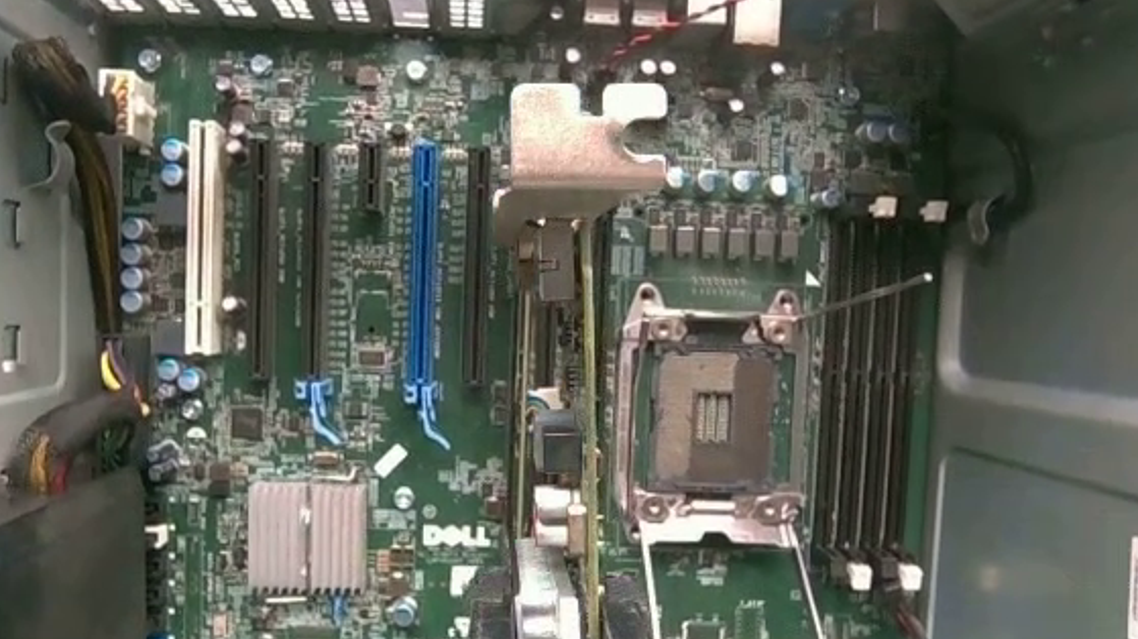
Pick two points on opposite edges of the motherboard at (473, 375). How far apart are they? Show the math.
Real span ~ 30.4 cm
Endpoints: (155, 375), (929, 375)
Span in pixels = 929 - 155 = 774 px
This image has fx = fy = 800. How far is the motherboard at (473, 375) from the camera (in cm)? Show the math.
Distance from the camera = focal length * real span / span in pixels = 800 * 30.4 / 774 = 31.4 cm
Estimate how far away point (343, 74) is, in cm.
30.3
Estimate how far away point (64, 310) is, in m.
0.277
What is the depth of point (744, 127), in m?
0.314
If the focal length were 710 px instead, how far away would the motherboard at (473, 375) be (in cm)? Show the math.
Distance from the camera = focal length * real span / span in pixels = 710 * 30.4 / 774 = 27.9 cm
